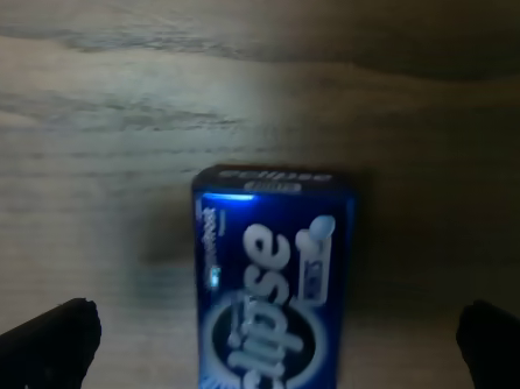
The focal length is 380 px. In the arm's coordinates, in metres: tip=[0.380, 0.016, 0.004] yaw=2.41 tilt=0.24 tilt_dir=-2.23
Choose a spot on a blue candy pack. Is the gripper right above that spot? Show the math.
Blue candy pack: pixel (272, 266)
Where the gripper would land: (285, 300)
Gap right in the image ≈ -0.004 m
Gap up in the image ≈ 0.012 m
Image right, in the arm's axes = (cos(yaw), sin(yaw)) = (cos(2.41), sin(2.41)) = (-0.744, 0.668)
Image up, in the arm's axes = (-sin(yaw), cos(yaw)) = (-0.668, -0.744)
Move = gap right · image right + gap up · image up = -0.004 · (-0.744, 0.668) + 0.012 · (-0.668, -0.744) = (-0.005, -0.012) m
Goal = tip + move = (0.380, 0.016) + (-0.005, -0.012) = (0.375, 0.004) m
Length of the move = √((-0.005)² + (-0.012)²) = 0.013 m
Lined up (within 0.02 m)? 0.013 < 0.02, so yes
